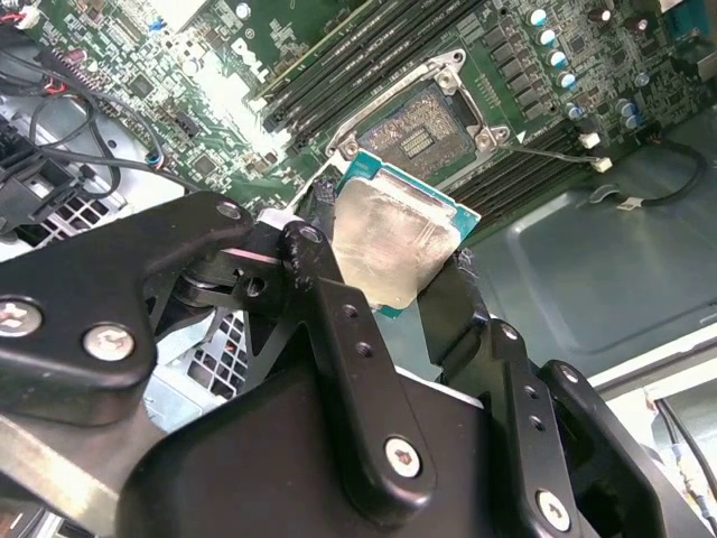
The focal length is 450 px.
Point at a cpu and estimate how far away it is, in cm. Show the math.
Location: (398, 240)
Opposite edges: (335, 208), (439, 268)
Size in pixels = √((439 − 335)² + (268 − 208)²) = 120 px
Actual size ≈ 4.0 cm
Depth = focal length × actual size ÷ size in pixels = 450 × 4.0 ÷ 120 = 15.0 cm
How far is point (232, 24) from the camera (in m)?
0.249
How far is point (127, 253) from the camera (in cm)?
7.6
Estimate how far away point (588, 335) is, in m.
0.221
